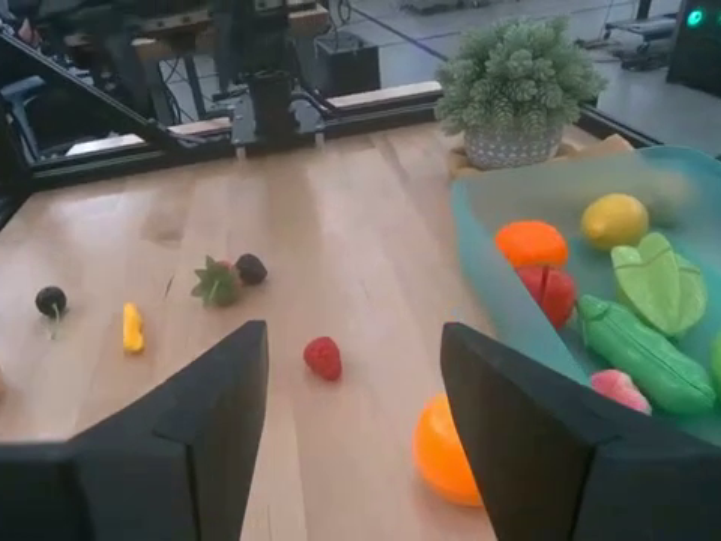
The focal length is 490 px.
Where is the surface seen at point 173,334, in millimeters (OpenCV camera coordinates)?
(-146, 50, 365)

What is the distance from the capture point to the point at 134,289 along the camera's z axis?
418 millimetres

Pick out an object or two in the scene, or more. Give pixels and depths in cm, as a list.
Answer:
- yellow lemon (616,221): 37.7 cm

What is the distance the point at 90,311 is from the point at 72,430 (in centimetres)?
13.1

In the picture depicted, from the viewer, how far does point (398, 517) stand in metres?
0.243

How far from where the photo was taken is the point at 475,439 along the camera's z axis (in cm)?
9.2

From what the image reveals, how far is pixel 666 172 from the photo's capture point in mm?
407

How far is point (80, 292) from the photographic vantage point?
420mm

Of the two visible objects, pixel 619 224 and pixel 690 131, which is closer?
pixel 619 224

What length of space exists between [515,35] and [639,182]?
0.538 ft

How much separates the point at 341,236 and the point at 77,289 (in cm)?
25.2

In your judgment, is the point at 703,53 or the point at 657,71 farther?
the point at 657,71

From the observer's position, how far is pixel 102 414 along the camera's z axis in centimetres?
30.4

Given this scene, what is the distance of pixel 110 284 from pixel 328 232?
21.0 centimetres

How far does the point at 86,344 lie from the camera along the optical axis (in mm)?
361

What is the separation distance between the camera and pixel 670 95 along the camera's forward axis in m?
3.239

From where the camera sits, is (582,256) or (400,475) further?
(582,256)

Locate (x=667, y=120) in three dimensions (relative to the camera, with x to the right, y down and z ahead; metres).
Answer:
(1.742, -0.854, 2.911)
